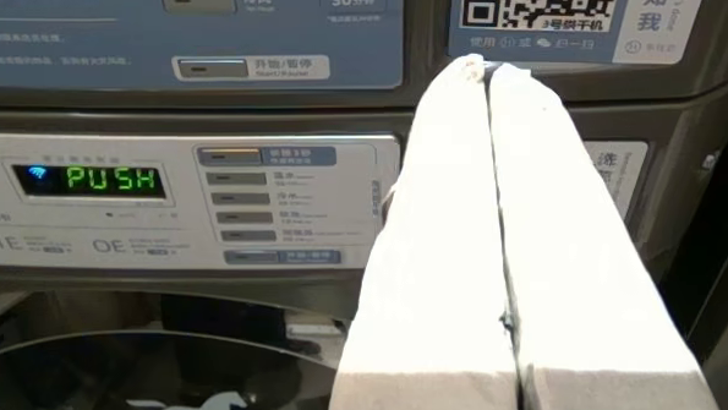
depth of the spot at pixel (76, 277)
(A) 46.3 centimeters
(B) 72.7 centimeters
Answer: (A)
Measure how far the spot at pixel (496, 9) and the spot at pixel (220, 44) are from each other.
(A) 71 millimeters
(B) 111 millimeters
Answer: (B)
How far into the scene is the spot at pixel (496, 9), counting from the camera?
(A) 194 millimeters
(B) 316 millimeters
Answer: (B)
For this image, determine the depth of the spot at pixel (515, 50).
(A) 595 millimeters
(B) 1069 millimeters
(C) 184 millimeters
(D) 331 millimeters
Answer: (D)
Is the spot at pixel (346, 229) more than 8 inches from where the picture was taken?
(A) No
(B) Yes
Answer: (B)
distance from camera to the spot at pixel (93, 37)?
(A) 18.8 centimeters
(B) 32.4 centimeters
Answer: (B)
